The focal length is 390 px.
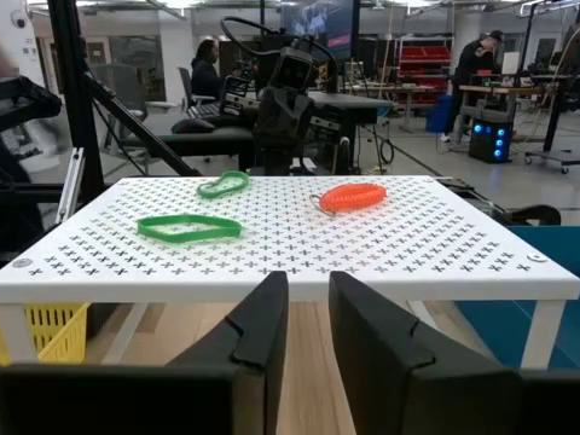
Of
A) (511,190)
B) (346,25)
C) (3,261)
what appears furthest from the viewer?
(511,190)

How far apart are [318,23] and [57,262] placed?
1.12 m

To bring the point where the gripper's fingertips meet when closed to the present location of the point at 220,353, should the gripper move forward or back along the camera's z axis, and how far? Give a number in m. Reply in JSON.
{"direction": "back", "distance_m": 0.047}

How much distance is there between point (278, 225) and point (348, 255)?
0.06 metres

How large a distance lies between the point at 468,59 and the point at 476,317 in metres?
4.50

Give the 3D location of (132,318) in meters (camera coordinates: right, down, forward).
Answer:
(-0.159, 0.101, 0.386)

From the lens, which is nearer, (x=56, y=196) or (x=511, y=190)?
(x=56, y=196)

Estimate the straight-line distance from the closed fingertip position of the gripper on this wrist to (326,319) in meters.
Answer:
0.31

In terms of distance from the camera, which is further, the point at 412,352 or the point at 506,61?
the point at 506,61

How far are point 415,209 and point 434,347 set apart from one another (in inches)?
10.46

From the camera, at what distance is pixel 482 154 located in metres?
4.67

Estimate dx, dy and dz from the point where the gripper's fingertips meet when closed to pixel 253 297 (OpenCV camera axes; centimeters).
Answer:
(-1.3, -0.2, -2.3)

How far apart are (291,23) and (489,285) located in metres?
1.35

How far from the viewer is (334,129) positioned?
601 millimetres

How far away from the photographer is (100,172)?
76.5cm

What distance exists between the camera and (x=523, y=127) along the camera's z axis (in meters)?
5.00

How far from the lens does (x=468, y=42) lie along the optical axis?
13.708ft

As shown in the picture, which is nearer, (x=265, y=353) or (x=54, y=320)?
(x=265, y=353)

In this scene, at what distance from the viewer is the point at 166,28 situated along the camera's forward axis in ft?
12.63

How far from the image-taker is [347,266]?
0.739 ft

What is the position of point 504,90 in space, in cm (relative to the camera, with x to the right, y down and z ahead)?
(221.3, -131.8, 416.1)

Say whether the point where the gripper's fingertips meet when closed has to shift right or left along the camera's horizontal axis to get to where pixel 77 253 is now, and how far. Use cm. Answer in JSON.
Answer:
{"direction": "left", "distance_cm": 13.5}

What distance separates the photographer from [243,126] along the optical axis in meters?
1.24

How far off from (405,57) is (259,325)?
4.71 meters

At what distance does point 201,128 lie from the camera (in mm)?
1200

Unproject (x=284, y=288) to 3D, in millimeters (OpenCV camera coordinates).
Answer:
(-1, 17, 93)

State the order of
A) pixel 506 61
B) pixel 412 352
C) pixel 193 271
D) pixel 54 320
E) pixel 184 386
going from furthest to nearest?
pixel 506 61
pixel 54 320
pixel 193 271
pixel 412 352
pixel 184 386
